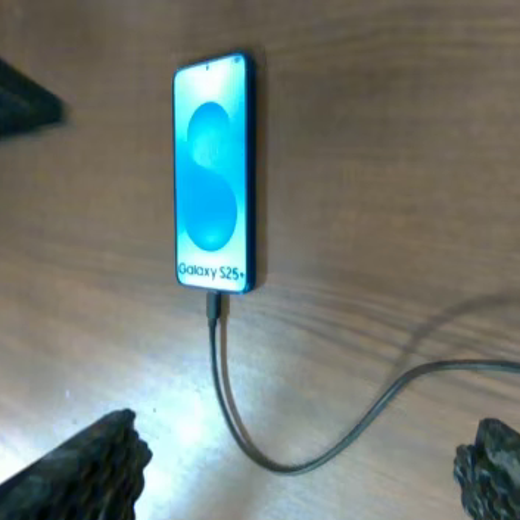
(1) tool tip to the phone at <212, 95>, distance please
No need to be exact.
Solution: 11in
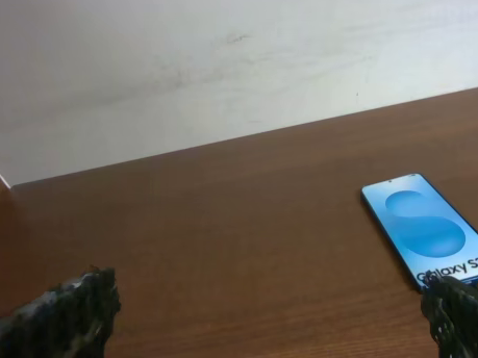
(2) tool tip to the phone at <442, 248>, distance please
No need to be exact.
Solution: 10in
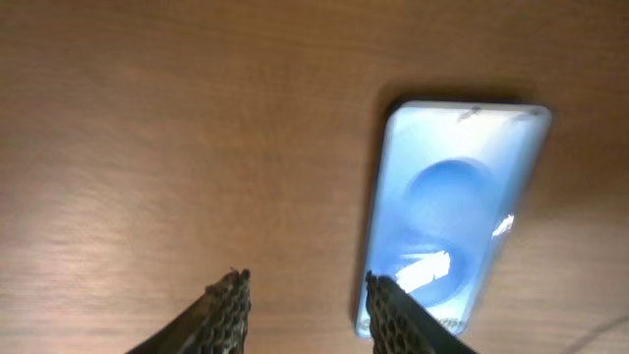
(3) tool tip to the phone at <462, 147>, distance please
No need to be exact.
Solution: 4in
